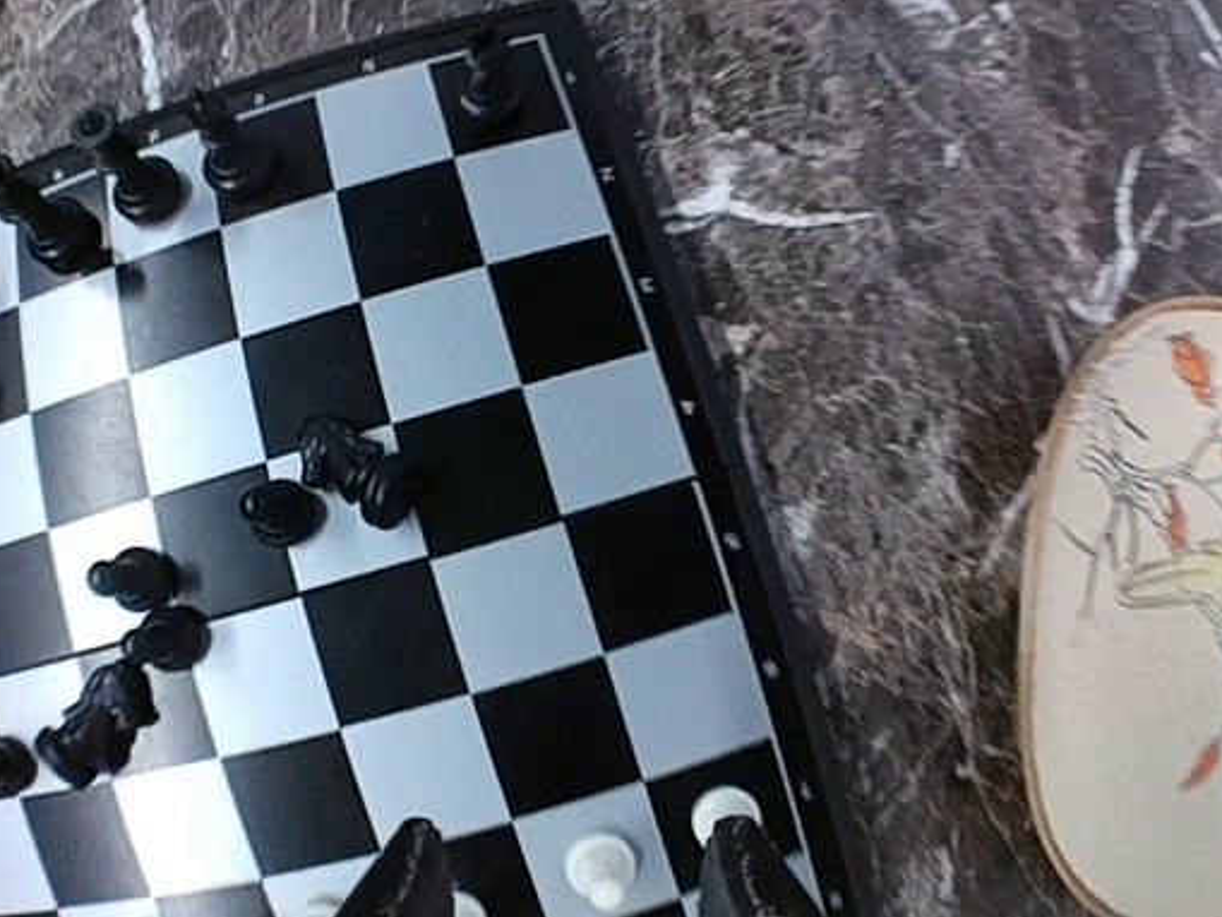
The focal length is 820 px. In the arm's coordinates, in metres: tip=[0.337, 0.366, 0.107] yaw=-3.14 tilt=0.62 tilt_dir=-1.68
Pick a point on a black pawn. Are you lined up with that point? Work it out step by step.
Black pawn: at (150, 195)
Where the gripper would land if lowered vertically: (546, 733)
Error right in the image ≈ -0.104 m
Error up in the image ≈ 0.128 m
Image right, in the arm's axes = (cos(yaw), sin(yaw)) = (cos(-3.14), sin(-3.14)) = (-1.000, -0.002)
Image up, in the arm's axes = (-sin(yaw), cos(yaw)) = (0.002, -1.000)
Move = error right × image right + error up × image up = -0.104 × (-1.000, -0.002) + 0.128 × (0.002, -1.000) = (0.104, -0.128) m
Goal = tip + move = (0.337, 0.366) + (0.104, -0.128) = (0.441, 0.238) m
Distance to move = √(0.104² + (-0.128)²) = 0.165 m
Lined up (within 0.02 m)? 0.165 ≥ 0.02, so no
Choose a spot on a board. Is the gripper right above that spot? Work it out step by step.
Board: at (534, 666)
Where the gripper would land if lowered vertically: (546, 733)
Error right in the image ≈ -0.003 m
Error up in the image ≈ 0.015 m
Image right, in the arm's axes = (cos(yaw), sin(yaw)) = (cos(-3.14), sin(-3.14)) = (-1.000, -0.002)
Image up, in the arm's axes = (-sin(yaw), cos(yaw)) = (0.002, -1.000)
Move = error right × image right + error up × image up = -0.003 × (-1.000, -0.002) + 0.015 × (0.002, -1.000) = (0.003, -0.015) m
Goal = tip + move = (0.337, 0.366) + (0.003, -0.015) = (0.340, 0.351) m
Distance to move = √(0.003² + (-0.015)²) = 0.015 m
Lined up (within 0.02 m)? 0.015 < 0.02, so yes
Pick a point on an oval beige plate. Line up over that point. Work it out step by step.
Oval beige plate: at (1189, 718)
Where the gripper would land if lowered vertically: (546, 733)
Error right in the image ≈ 0.193 m
Error up in the image ≈ -0.016 m
Image right, in the arm's axes = (cos(yaw), sin(yaw)) = (cos(-3.14), sin(-3.14)) = (-1.000, -0.002)
Image up, in the arm's axes = (-sin(yaw), cos(yaw)) = (0.002, -1.000)
Move = error right × image right + error up × image up = 0.193 × (-1.000, -0.002) + (-0.016) × (0.002, -1.000) = (-0.193, 0.016) m
Goal = tip + move = (0.337, 0.366) + (-0.193, 0.016) = (0.144, 0.382) m
Distance to move = √((-0.193)² + 0.016²) = 0.194 m
Already lined up (within 0.02 m)? 0.194 ≥ 0.02, so no
